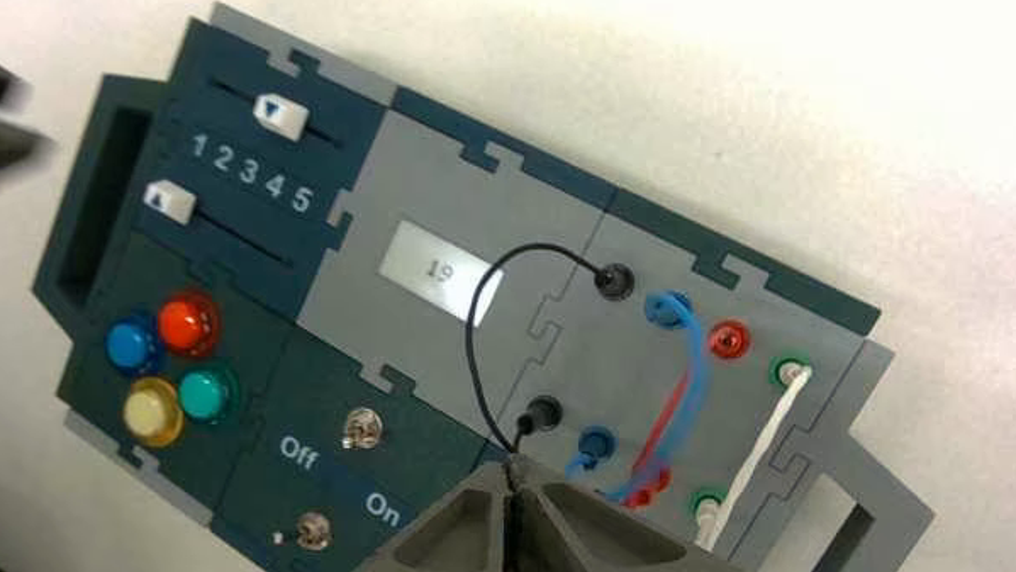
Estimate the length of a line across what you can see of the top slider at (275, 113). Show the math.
True span ≈ 2.2 cm
Opposite edges: (255, 104), (306, 127)
Apparent span = √((306 - 255)² + (127 - 104)²) = 56 px
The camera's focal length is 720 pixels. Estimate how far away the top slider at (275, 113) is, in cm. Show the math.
Distance from the camera = focal length · true span / apparent span = 720 · 2.2 / 56 = 28.3 cm
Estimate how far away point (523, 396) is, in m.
0.283
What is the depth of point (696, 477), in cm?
26.3
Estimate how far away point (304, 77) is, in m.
0.305
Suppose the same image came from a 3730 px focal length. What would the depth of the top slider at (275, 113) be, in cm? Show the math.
Distance from the camera = focal length · true span / apparent span = 3730 · 2.2 / 56 = 146.5 cm
